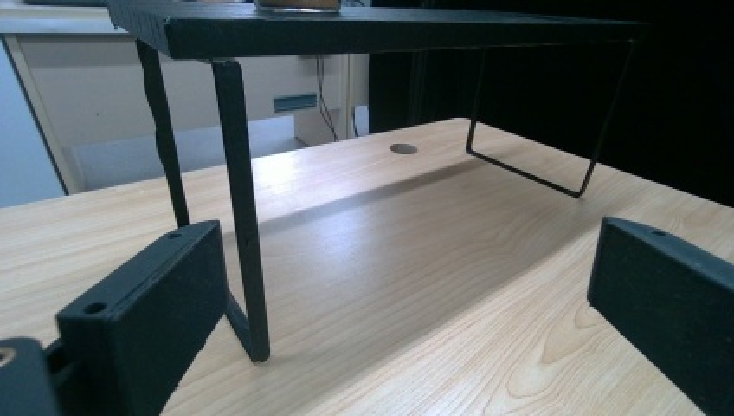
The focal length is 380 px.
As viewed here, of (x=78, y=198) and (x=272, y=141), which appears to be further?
(x=272, y=141)

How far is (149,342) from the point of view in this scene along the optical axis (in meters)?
0.062

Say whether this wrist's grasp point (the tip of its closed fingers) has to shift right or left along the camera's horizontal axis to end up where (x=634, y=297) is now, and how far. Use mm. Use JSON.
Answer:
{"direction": "right", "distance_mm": 50}

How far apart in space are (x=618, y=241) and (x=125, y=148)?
284.1 centimetres

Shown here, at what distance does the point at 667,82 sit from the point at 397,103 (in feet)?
3.927

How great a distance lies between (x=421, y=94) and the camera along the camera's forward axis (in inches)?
67.42

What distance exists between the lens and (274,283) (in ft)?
1.287

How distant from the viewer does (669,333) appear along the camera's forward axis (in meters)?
0.076

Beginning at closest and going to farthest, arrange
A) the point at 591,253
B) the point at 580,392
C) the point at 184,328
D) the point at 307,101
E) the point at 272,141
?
the point at 184,328
the point at 580,392
the point at 591,253
the point at 307,101
the point at 272,141

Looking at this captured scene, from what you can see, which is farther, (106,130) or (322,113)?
(322,113)

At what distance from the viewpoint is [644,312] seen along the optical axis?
0.081 m

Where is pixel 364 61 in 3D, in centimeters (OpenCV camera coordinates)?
(-1.3, -79.3, 202.9)

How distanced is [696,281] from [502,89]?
58.51 inches

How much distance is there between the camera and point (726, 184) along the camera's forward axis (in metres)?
0.914

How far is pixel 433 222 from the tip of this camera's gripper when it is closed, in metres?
0.400

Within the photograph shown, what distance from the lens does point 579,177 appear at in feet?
2.159

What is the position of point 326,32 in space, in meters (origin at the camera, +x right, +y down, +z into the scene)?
(-0.023, -0.099, 0.212)

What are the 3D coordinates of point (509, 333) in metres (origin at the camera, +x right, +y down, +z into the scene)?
(0.127, 0.111, 0.334)

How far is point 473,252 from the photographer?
0.444m

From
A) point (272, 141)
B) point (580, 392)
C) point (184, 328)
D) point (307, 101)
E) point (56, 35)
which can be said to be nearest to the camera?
point (184, 328)

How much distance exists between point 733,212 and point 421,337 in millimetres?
563

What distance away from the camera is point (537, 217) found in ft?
1.728

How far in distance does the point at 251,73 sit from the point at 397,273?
1.611 metres

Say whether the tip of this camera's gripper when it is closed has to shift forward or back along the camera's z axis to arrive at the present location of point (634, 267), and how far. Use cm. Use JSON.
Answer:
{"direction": "back", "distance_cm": 3.1}

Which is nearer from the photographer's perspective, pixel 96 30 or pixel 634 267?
pixel 634 267

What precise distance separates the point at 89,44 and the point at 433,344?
164.0 centimetres

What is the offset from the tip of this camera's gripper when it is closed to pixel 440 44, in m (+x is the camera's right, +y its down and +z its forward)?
(0.044, -0.127, 0.160)
